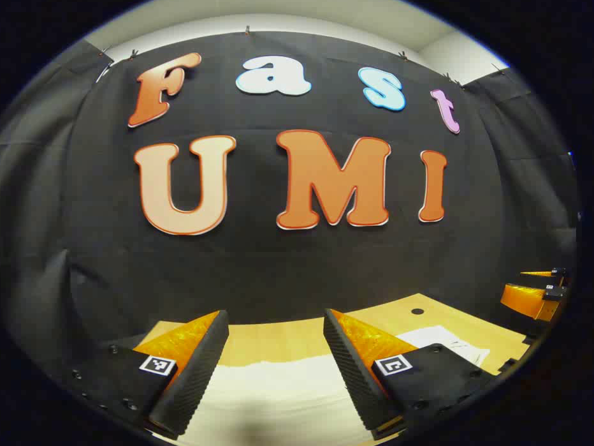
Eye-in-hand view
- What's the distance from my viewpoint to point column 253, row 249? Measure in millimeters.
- Its depth is about 562 mm.
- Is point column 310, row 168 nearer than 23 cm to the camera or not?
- No
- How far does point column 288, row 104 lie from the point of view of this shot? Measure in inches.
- Roughly 19.8 in from the viewpoint.
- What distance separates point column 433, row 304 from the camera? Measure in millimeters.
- Somewhere near 656 mm.
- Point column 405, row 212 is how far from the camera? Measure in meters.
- Close to 0.597 m.
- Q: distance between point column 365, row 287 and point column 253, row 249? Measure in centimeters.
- About 41.3 cm, straight-line.
